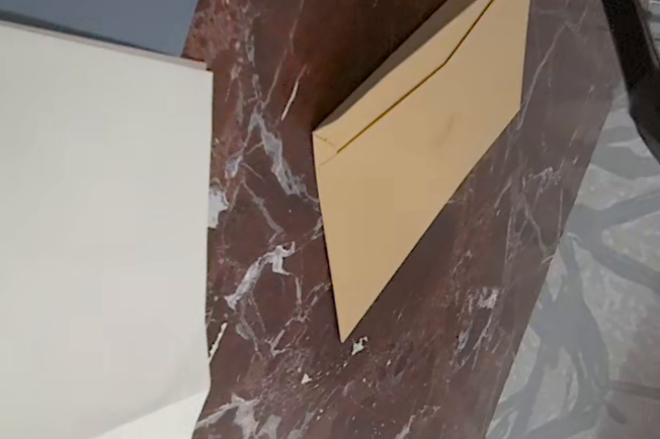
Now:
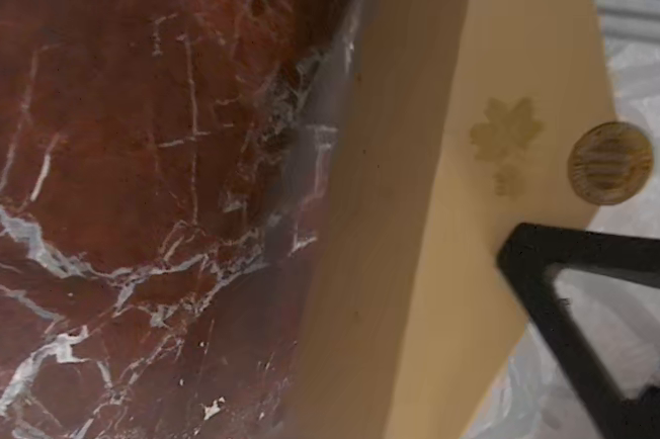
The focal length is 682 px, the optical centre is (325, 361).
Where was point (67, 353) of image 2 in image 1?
[279, 264]
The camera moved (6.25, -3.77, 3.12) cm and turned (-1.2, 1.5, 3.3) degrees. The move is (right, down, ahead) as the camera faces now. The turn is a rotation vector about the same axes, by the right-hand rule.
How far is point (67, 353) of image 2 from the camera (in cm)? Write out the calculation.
Match in image 1: (279, 264)
Lens distortion: small
With the camera's turn undone = (279, 264) rotated by (1.2, -1.5, -3.3) degrees = (255, 253)
Shift in x = 255 − 67 = 188 px
Pixels from centre = 255 − 325 = -70 px
Depth = (focal length × move right − pixels from centre × move ahead) / shift = (682 × 6.25 − (-70) × 3.12) / 188 = (4262.5 − (-218.4)) / 188 = 4480.9 / 188 = 23.8 cm
